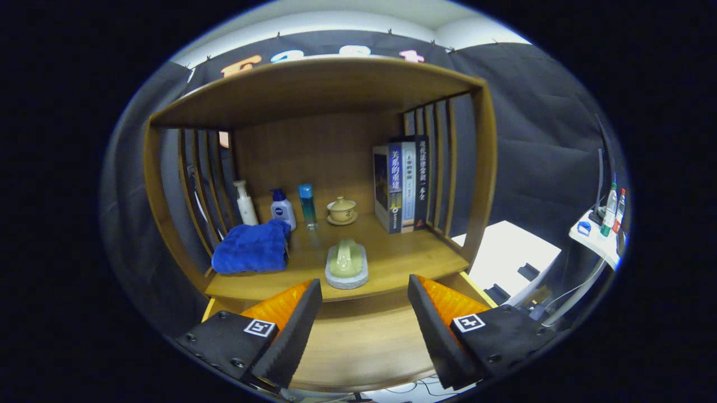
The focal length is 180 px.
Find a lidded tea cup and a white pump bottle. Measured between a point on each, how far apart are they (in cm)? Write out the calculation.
Lidded tea cup: pixel (341, 211), depth: about 51.1 cm
White pump bottle: pixel (245, 203), depth: about 44.1 cm
Gap across the image: about 27.1 cm
Depth gap = 51.1 - 44.1 = 7.0 cm
Distance = sqrt(gap across the image^2 + depth gap^2) = sqrt(27.1^2 + 7.0^2) = 28.0 cm
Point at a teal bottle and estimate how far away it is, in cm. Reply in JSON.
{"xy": [306, 205], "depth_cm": 49.3}
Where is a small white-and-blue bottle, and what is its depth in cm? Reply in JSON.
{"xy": [282, 210], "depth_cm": 48.1}
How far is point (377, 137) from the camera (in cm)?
54.1
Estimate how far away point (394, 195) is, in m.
0.436
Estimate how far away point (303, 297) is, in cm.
10.7
